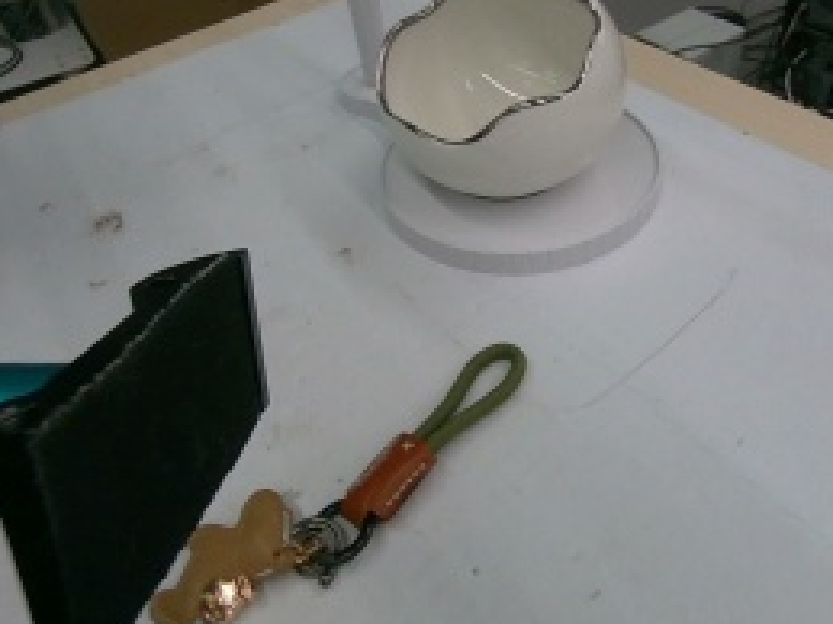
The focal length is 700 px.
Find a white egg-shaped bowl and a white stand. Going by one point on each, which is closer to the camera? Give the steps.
White egg-shaped bowl: pixel (503, 62), depth ≈ 41.9 cm
White stand: pixel (532, 236), depth ≈ 36.9 cm
Compare the depths: 36.9 < 41.9
Closer: white stand
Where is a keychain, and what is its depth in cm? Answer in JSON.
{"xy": [242, 554], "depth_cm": 25.4}
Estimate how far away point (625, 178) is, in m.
0.399
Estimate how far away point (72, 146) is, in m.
0.490
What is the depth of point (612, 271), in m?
0.364
